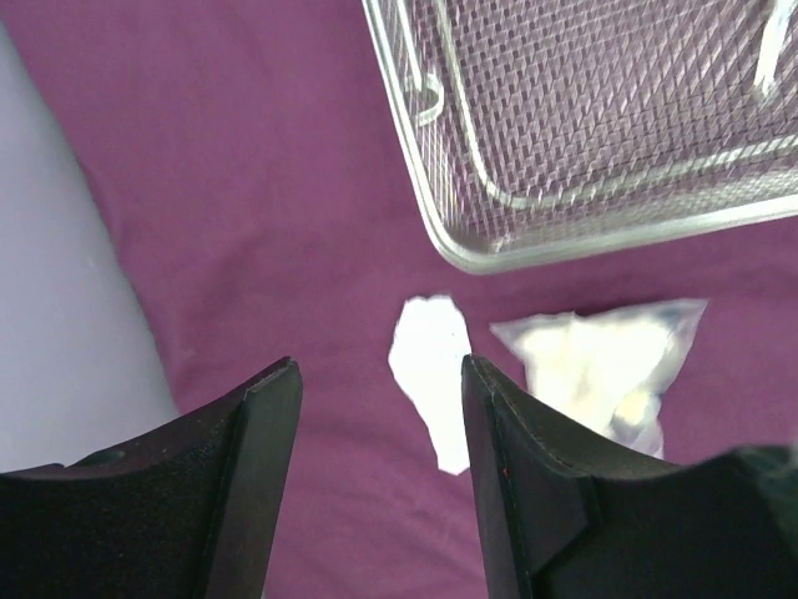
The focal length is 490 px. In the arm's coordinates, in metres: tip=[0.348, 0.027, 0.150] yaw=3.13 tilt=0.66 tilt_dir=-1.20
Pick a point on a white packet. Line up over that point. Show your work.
White packet: pixel (602, 368)
Going straight down, the gripper lands at: (456, 278)
Error right in the picture ≈ 0.079 m
Error up in the picture ≈ -0.038 m
Picture right, in the arm's axes = (cos(yaw), sin(yaw)) = (cos(3.13), sin(3.13)) = (-1.000, 0.012)
Picture up, in the arm's axes = (-sin(yaw), cos(yaw)) = (-0.012, -1.000)
Move = error right × picture right + error up × picture up = 0.079 × (-1.000, 0.012) + (-0.038) × (-0.012, -1.000) = (-0.079, 0.039) m
New position = tip + move = (0.348, 0.027) + (-0.079, 0.039) = (0.269, 0.066) m
Distance to move = √((-0.079)² + 0.039²) = 0.088 m
Lined up before moving (within 0.02 m)? 0.088 ≥ 0.02, so no
